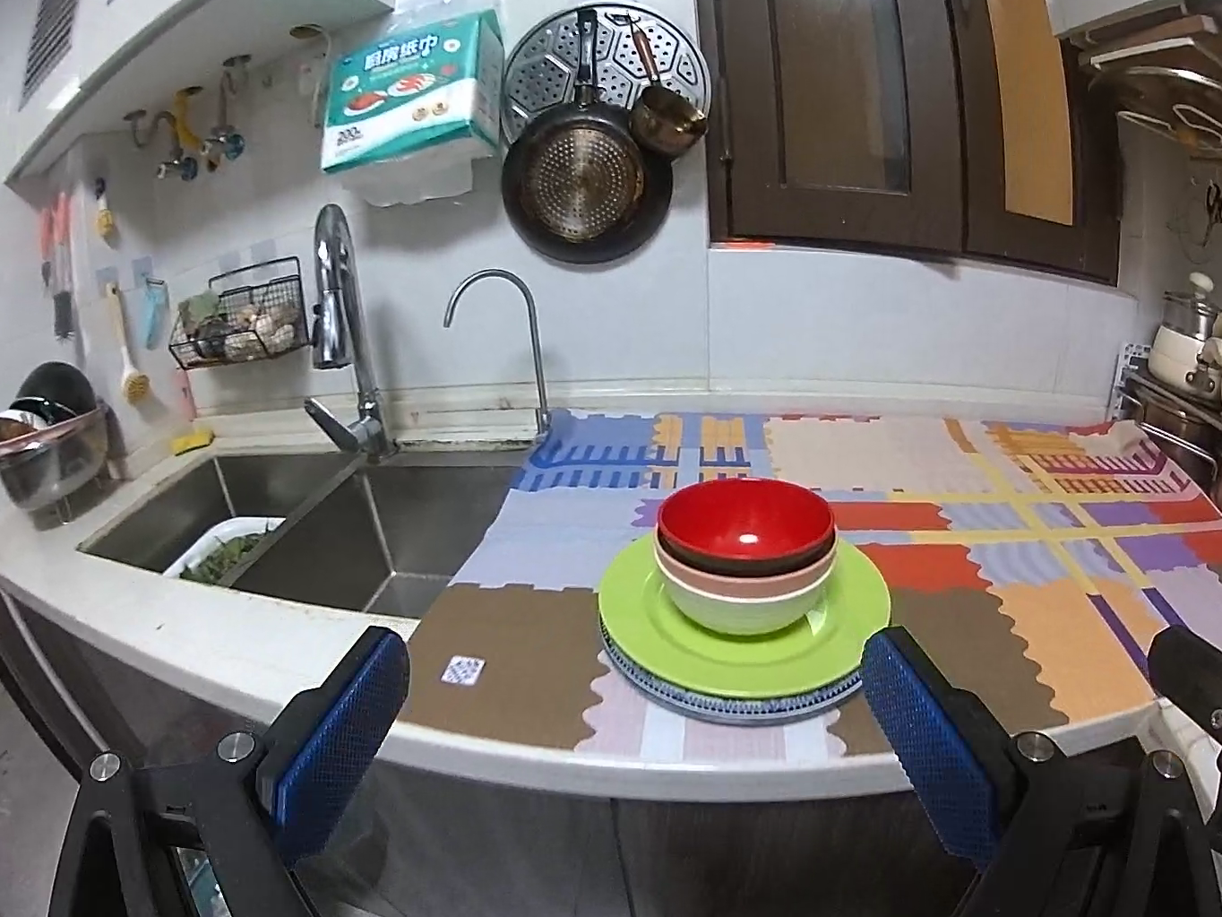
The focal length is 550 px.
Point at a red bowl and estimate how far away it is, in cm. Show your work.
Pixel: (718, 526)
Edges: (658, 527), (834, 527)
Size in pixels = 834 − 658 = 176 px
Physical size ≈ 11.9 cm
Distance from the camera = focal length × physical size / size in pixels = 550 × 11.9 / 176 = 37.2 cm
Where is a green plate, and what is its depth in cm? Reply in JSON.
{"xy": [813, 651], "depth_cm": 34.1}
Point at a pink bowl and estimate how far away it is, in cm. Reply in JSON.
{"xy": [709, 583], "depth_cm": 32.3}
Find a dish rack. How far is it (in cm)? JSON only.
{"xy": [261, 319], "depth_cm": 70.0}
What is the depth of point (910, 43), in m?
0.490
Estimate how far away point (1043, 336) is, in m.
0.659
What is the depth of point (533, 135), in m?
0.597
